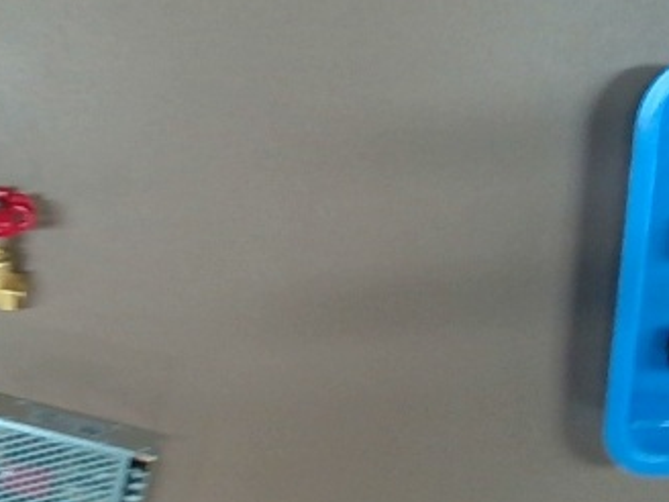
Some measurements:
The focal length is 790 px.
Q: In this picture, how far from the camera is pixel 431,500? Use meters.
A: 0.551 meters.
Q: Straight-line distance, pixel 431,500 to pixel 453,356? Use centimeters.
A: 10.6 centimeters.
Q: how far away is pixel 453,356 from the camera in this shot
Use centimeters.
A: 53.4 centimeters.
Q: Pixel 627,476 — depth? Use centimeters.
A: 57.0 centimeters.
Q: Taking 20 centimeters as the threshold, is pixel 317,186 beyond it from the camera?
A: Yes.
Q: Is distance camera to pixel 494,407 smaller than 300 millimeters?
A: No.
